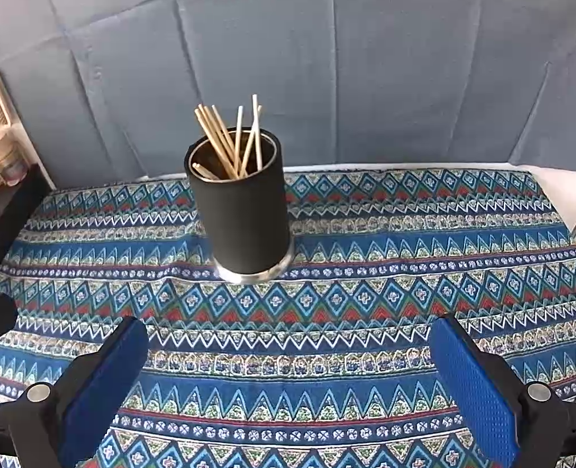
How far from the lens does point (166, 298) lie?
436 millimetres

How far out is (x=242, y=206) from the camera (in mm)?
368

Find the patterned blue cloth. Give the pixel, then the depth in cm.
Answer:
(369, 298), 43.0 cm

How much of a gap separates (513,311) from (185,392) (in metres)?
0.42

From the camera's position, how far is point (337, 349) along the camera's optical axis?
0.39 metres

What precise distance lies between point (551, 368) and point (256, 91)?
566mm

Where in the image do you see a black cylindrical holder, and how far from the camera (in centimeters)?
(242, 215), 37.7 centimeters

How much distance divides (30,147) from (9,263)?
0.24 metres

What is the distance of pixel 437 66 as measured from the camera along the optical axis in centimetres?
44.4

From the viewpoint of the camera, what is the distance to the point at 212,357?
1.269 feet

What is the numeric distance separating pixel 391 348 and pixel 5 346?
0.56 m

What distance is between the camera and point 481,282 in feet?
1.40

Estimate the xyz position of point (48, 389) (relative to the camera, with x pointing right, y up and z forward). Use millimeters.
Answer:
(-61, -40, 67)

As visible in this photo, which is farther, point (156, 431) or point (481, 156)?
point (481, 156)

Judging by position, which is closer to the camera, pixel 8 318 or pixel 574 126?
pixel 8 318

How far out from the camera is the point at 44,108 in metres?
0.50

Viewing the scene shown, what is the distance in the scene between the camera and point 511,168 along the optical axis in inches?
22.66

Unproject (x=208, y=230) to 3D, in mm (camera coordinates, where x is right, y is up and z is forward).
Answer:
(-96, 5, 415)

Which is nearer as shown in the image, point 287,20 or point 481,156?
point 287,20
